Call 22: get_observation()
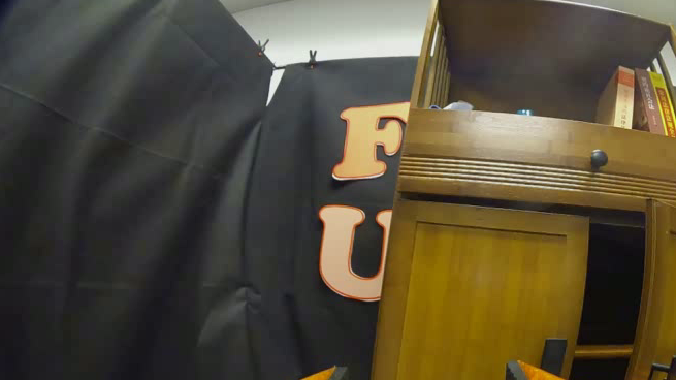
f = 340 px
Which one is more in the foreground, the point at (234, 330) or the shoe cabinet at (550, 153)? the shoe cabinet at (550, 153)
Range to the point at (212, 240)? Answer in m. 0.944 m
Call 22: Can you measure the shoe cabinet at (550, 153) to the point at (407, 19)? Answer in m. 1.917 m
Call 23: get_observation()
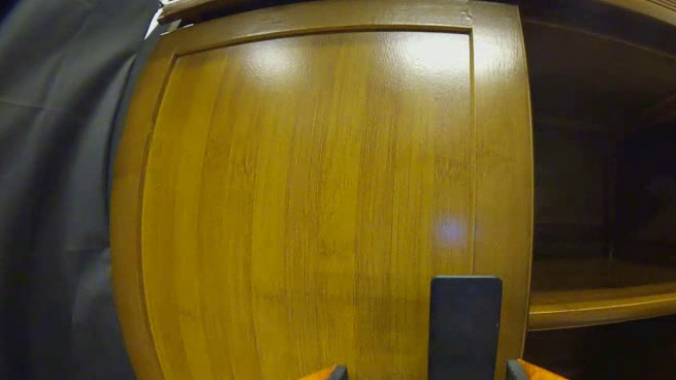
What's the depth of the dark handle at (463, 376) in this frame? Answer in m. 0.124 m
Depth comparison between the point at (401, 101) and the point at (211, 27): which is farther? the point at (211, 27)
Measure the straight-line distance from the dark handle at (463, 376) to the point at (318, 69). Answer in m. 0.202 m
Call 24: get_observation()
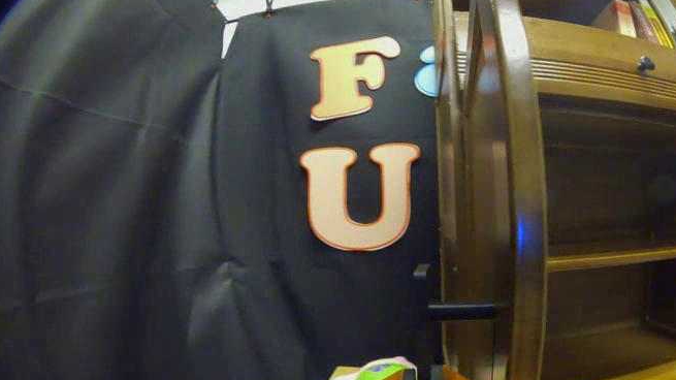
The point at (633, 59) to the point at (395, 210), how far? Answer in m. 0.672 m
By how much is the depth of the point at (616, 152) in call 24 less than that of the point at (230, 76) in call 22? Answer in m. 0.445 m
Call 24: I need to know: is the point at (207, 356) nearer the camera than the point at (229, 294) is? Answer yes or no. yes
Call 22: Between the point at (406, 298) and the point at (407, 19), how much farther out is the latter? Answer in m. 1.459 m
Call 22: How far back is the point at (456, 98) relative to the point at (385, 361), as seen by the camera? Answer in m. 0.522 m
